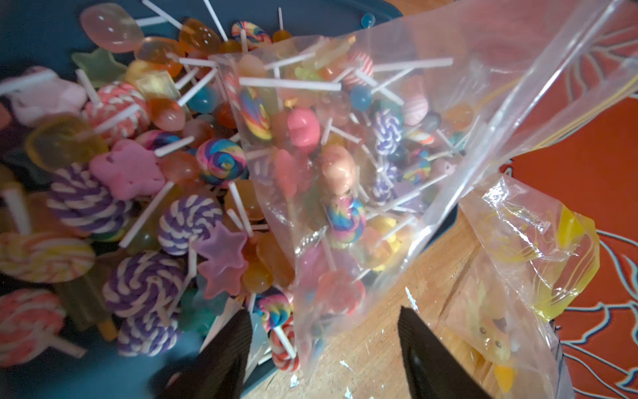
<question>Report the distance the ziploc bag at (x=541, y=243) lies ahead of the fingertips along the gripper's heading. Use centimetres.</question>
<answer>I'd say 16.4cm.</answer>
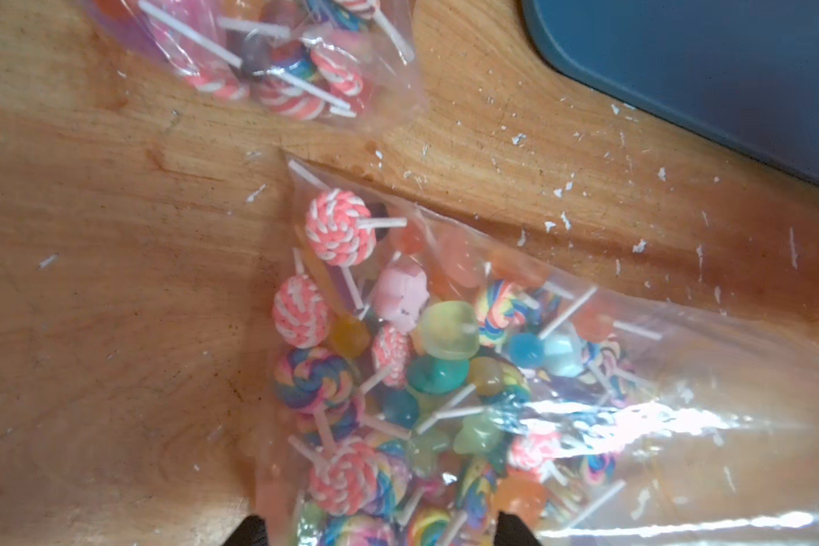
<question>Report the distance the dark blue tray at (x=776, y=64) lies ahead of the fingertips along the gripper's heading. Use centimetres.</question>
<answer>I'd say 23.1cm.</answer>
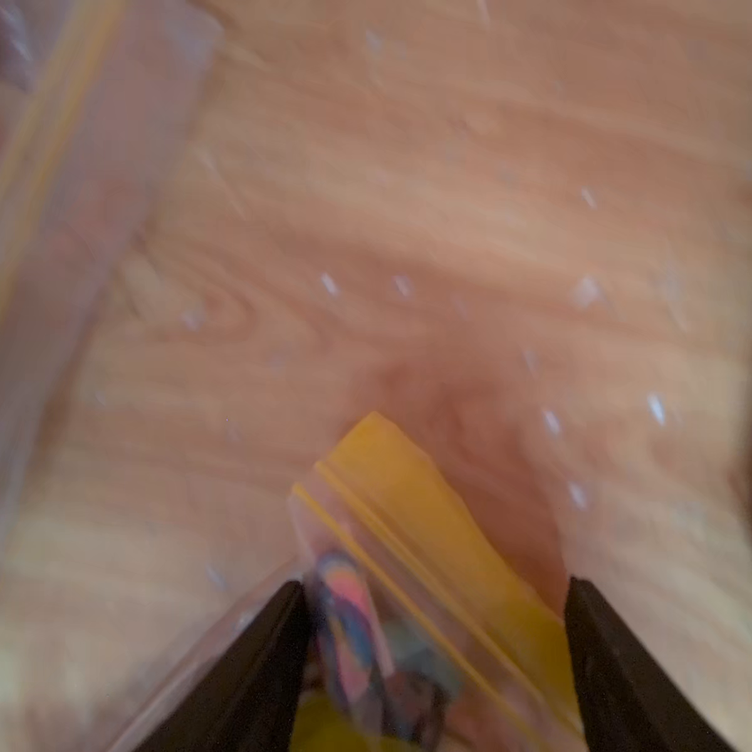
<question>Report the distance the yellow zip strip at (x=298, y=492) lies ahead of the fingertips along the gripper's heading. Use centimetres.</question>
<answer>I'd say 1.3cm.</answer>
